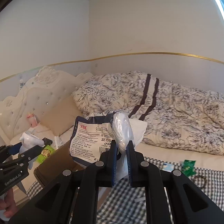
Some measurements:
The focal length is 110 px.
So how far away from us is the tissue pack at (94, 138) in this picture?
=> Around 15.4 cm.
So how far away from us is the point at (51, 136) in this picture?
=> Around 72.0 cm.
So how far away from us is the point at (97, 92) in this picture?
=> Around 89.5 cm.
